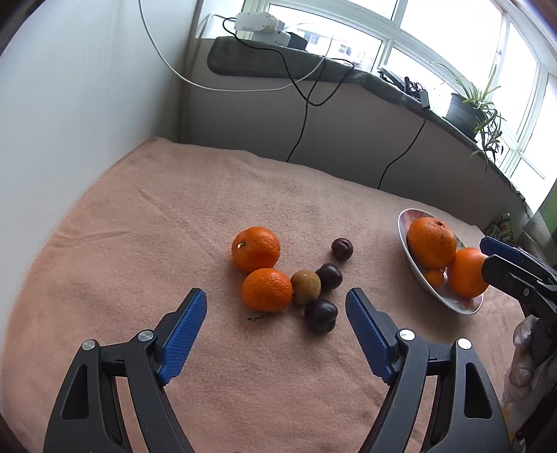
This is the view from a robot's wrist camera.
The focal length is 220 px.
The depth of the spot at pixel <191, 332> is three inches.
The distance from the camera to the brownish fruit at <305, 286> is six inches.
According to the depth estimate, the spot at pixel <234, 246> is seven inches from the camera.
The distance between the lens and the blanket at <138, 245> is seven inches.
